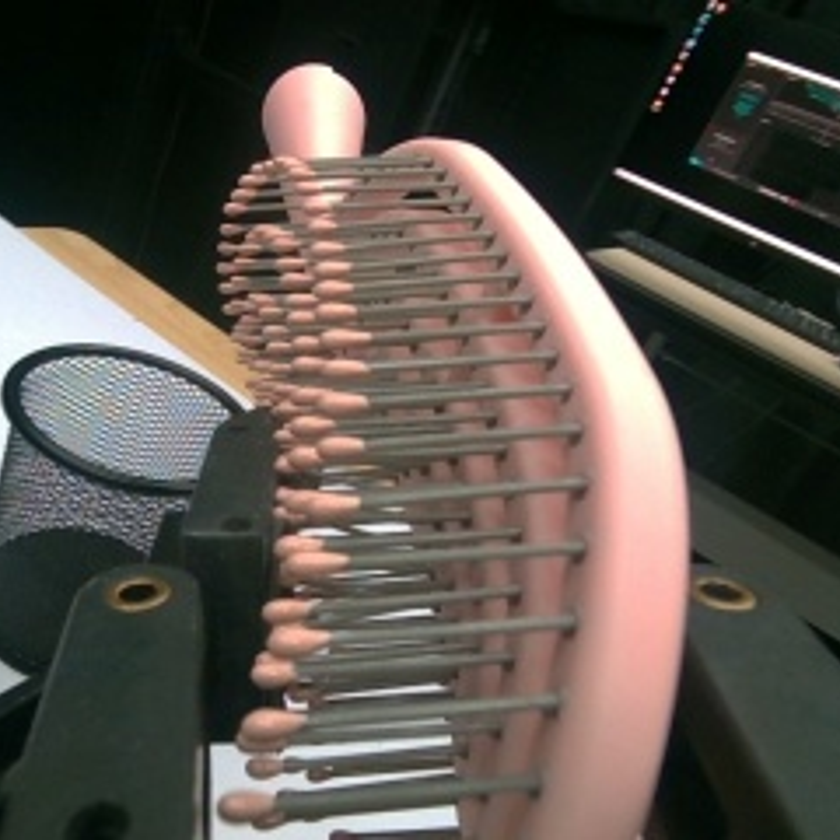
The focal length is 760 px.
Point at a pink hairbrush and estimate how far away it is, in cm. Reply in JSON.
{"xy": [495, 421], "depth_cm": 7.8}
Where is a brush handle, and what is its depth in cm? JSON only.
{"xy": [316, 106], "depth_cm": 18.4}
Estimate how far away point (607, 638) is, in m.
0.059
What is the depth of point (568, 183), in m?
1.575
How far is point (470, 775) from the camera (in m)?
0.067
